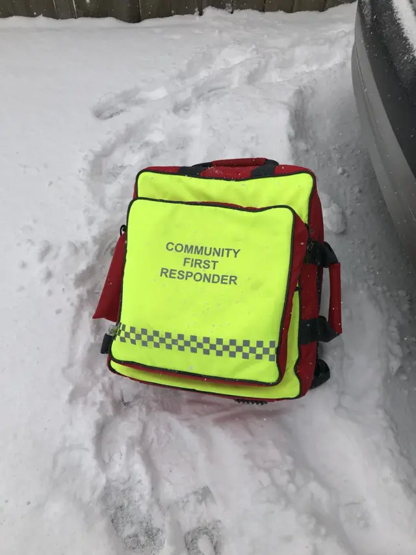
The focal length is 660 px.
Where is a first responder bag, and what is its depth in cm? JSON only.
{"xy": [222, 282], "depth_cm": 118.6}
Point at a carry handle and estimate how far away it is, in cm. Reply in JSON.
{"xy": [257, 163], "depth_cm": 138.4}
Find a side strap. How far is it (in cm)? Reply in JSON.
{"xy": [335, 301], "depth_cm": 126.4}
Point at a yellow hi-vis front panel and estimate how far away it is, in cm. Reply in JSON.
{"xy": [240, 196], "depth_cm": 127.2}
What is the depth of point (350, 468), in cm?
126.7
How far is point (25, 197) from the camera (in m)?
1.547
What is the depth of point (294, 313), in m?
1.220
